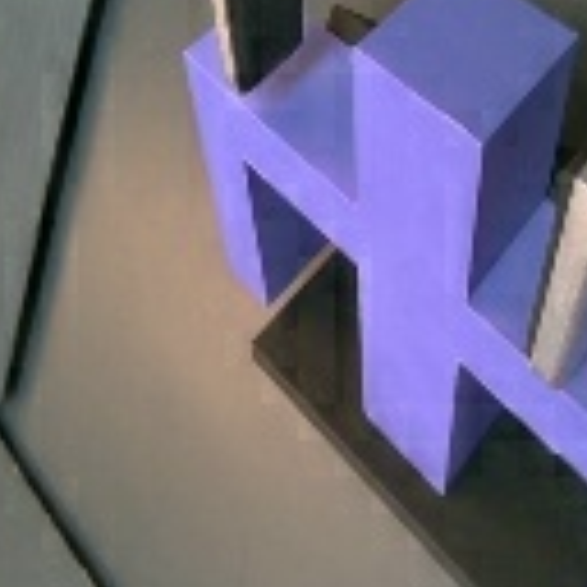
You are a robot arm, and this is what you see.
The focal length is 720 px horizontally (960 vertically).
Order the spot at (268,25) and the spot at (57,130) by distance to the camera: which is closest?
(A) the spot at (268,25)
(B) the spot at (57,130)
(A)
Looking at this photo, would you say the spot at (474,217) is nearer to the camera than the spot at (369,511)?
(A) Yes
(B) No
(A)
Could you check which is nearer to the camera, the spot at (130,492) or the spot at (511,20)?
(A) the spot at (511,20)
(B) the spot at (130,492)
(A)
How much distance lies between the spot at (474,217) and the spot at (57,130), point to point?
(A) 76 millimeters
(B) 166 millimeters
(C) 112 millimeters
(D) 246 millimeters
(D)
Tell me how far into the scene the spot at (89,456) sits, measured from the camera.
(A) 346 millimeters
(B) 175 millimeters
(A)
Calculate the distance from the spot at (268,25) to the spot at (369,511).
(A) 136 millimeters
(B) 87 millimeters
(A)
